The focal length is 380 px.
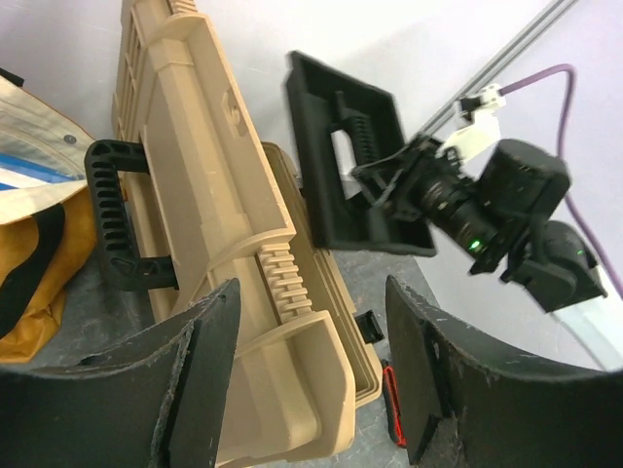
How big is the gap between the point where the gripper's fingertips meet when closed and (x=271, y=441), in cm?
10.2

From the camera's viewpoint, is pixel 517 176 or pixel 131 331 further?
pixel 131 331

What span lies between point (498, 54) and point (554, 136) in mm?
232

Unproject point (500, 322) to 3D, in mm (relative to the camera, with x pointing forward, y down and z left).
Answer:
(919, 211, -445)

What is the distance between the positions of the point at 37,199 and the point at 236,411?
0.293 meters

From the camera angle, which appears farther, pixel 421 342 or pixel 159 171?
pixel 159 171

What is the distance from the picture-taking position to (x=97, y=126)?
2.074 feet

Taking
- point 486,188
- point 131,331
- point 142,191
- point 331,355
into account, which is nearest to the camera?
point 331,355

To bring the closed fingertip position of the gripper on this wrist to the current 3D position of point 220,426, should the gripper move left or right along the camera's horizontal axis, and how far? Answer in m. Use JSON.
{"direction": "left", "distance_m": 0.028}

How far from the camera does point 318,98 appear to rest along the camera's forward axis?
565mm

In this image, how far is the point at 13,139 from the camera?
468 millimetres

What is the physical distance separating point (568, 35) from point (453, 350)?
0.969 m

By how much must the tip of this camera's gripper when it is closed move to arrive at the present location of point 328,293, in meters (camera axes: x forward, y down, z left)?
(0.427, 0.069, -0.019)

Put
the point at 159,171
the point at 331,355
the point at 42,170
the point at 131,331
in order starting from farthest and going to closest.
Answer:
1. the point at 131,331
2. the point at 42,170
3. the point at 159,171
4. the point at 331,355

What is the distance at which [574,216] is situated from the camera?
2.588ft

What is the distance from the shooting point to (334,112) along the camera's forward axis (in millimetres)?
564

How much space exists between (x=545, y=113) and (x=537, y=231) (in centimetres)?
61.5

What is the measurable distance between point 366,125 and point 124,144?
31.4 centimetres

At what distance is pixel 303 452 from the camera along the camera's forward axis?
0.208m

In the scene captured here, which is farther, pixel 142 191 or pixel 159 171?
pixel 142 191

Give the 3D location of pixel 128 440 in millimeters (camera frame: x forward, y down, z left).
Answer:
(63, 34, 31)

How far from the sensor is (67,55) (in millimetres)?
514

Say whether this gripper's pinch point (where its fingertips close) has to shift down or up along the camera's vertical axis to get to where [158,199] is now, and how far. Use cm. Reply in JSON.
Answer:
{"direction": "up", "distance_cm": 4.9}

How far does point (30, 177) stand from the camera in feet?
1.437

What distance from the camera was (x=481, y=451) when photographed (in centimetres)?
6.8

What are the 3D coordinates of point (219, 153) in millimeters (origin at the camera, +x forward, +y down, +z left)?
(268, -57, 69)

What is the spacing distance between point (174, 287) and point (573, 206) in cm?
81.7
